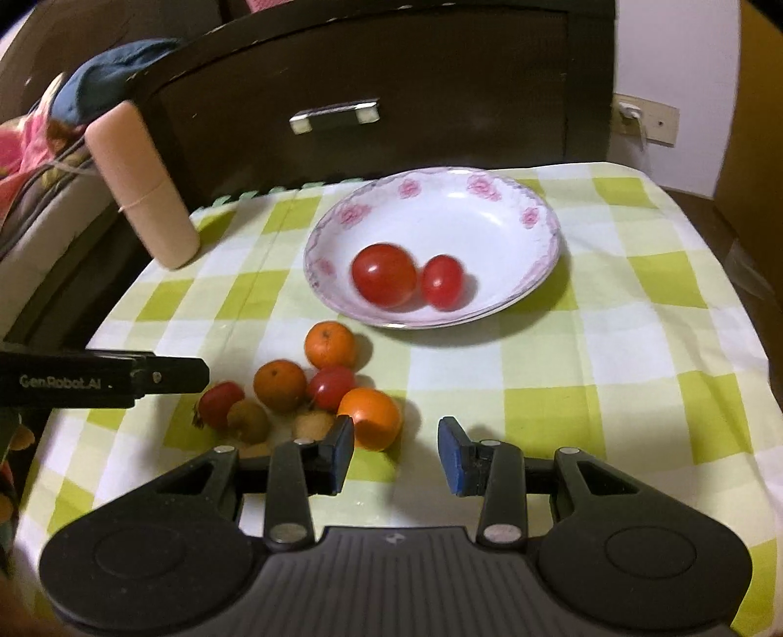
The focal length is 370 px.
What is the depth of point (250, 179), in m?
0.40
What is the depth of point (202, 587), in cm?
3.9
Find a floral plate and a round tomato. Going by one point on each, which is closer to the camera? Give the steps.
Floral plate: pixel (479, 217), depth ~ 28.6 cm
Round tomato: pixel (384, 273), depth ~ 22.1 cm
Comparison: 22.1 < 28.6
Answer: round tomato
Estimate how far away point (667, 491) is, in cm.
14.1
